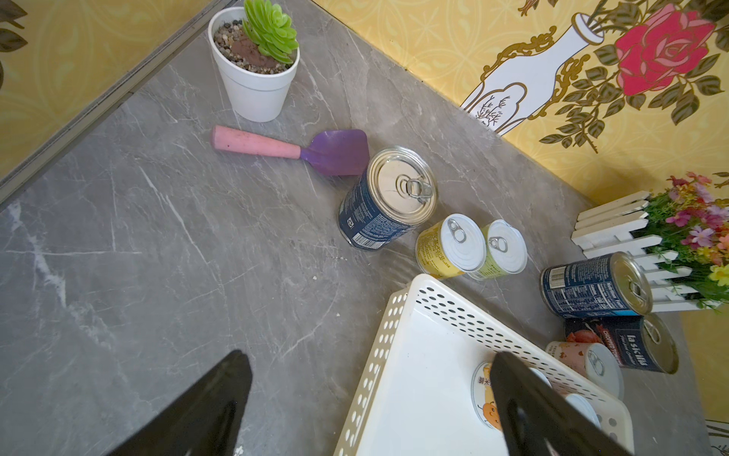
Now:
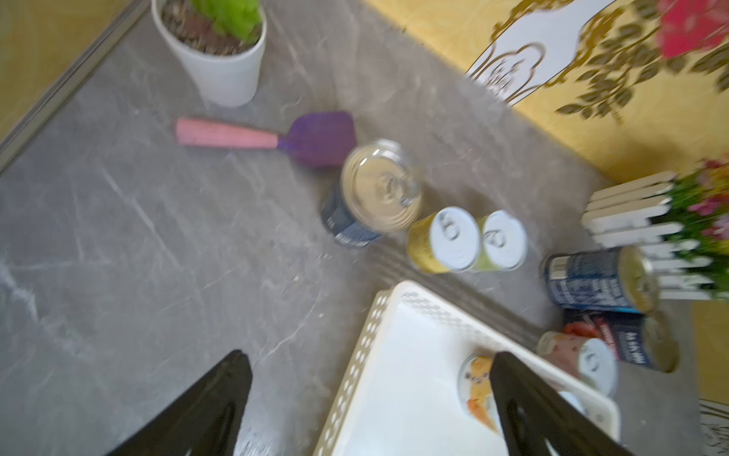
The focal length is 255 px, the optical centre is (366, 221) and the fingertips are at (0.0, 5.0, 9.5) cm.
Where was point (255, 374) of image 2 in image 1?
[268, 372]
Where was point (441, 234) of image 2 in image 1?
[450, 237]
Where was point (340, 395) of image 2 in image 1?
[358, 394]
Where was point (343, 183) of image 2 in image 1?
[368, 179]
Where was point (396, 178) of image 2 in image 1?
[412, 179]
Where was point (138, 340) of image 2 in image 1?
[161, 331]
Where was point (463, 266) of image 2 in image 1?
[472, 268]
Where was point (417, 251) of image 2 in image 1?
[428, 255]
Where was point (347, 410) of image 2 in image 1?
[369, 407]
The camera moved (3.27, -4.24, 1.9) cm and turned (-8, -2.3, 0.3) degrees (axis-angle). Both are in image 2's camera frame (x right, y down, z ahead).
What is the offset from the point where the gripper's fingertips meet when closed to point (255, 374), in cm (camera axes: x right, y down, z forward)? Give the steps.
In image 1: (268, 372)
Lens distortion: small
With the camera's turn undone = (268, 372) rotated by (8, 2.3, -0.3) degrees = (286, 326)
Parallax in y = 326 - 374 = -48 px
Pixels from centre = 326 - 221 = 105 px
Depth = (focal length * move down - pixels from centre * move ahead) / parallax = (255 * (-4.24) - 105 * 1.9) / (-48) = (-1081.2 - 199.5) / (-48) = -1280.7 / (-48) = 26.7 cm
Right of the camera ≈ -11.6 cm
Down from the camera ≈ 15.1 cm
Offset = (right, down, depth) - fingertips = (-11.6, 15.1, 26.7) - (0.0, 5.0, 9.5) = (-11.6, 10.1, 17.2) cm
Between the fingers? no
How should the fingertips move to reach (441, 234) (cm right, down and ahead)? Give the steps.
In image 1: (450, 237)
Lens distortion: small
With the camera's turn undone = (450, 237) rotated by (8, 2.3, -0.3) degrees = (462, 201)
Parallax in y = 201 - 234 = -33 px
Pixels from centre = 201 - 221 = -20 px
Depth = (focal length * move down - pixels from centre * move ahead) / parallax = (255 * (-4.24) - (-20) * 1.9) / (-33) = (-1081.2 - (-38)) / (-33) = -1043.2 / (-33) = 31.6 cm
Right of the camera = (x - centre x) * depth / focal length = (441 - 366) * 31.6 / 255 = 9.3 cm
Down from the camera = (y - centre y) * depth / focal length = (234 - 221) * 31.6 / 255 = 1.6 cm
Offset = (right, down, depth) - fingertips = (9.3, 1.6, 31.6) - (0.0, 5.0, 9.5) = (9.3, -3.4, 22.1) cm
Between the fingers? no
